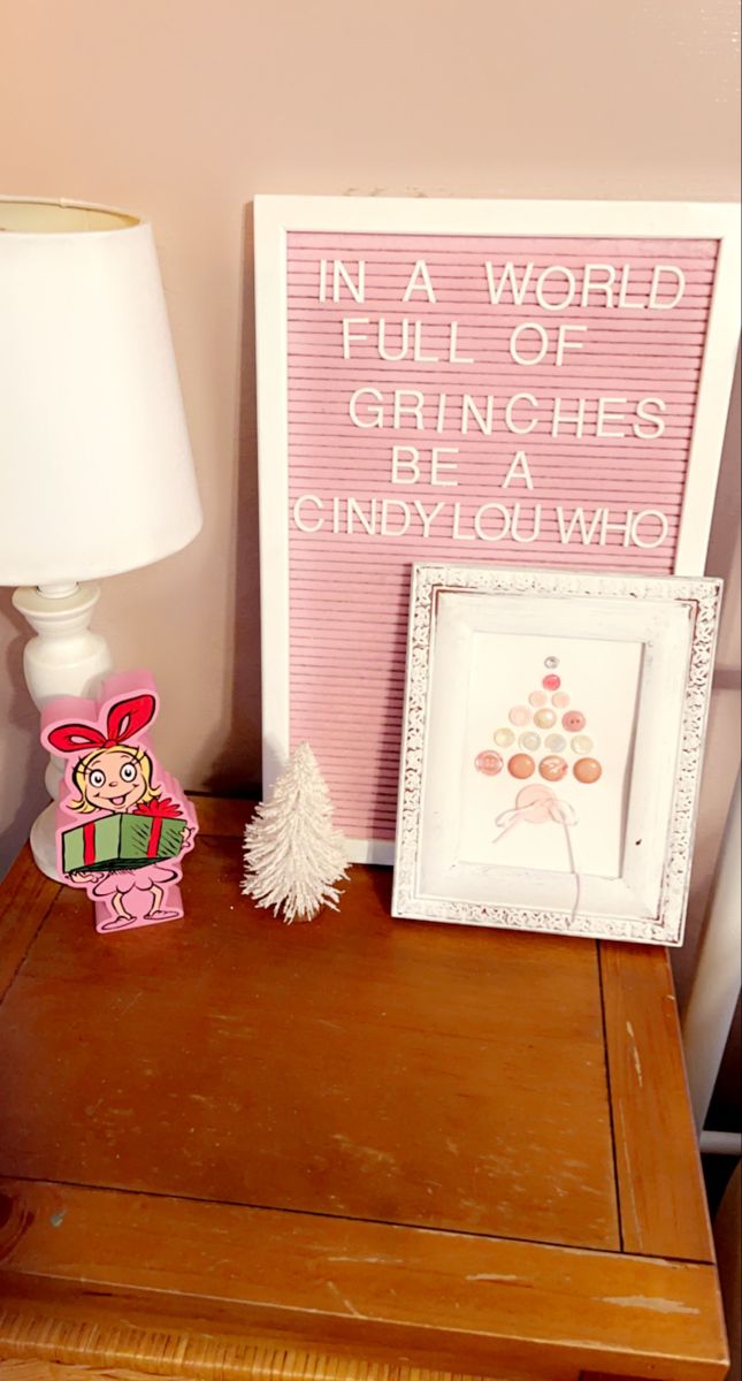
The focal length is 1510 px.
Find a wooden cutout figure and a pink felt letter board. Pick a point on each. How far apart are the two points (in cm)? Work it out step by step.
Wooden cutout figure: at (119, 806), depth ≈ 93.9 cm
Pink felt letter board: at (465, 428), depth ≈ 92.9 cm
Offset across the image ≈ 31.7 cm
Depth offset = 93.9 − 92.9 = 1.0 cm
Distance = √(offset across the image² + depth offset²) = √(31.7² + 1.0²) = 31.7 cm
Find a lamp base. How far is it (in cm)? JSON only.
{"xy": [60, 676], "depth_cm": 96.6}
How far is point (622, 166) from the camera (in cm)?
87.9
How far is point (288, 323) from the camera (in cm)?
91.8
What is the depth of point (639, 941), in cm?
97.5
